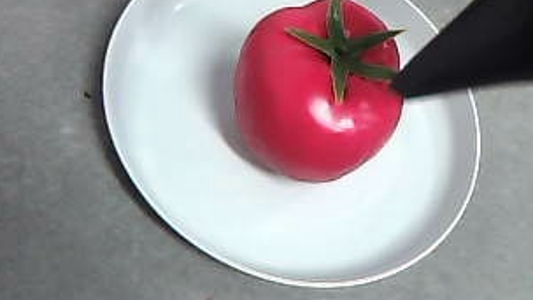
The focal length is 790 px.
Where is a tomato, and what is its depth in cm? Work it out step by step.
Location: (316, 102)
Edge pixels: (313, 2), (323, 179)
Apparent size = sqrt((323 - 313)**2 + (179 - 2)**2) = 177 px
Actual size ~ 7.9 cm
Distance from the camera = focal length * actual size / apparent size = 790 * 7.9 / 177 = 35.3 cm
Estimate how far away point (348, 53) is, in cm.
34.6
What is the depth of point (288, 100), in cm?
33.9
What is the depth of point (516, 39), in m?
0.27
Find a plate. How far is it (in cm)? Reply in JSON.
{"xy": [356, 228], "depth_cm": 38.3}
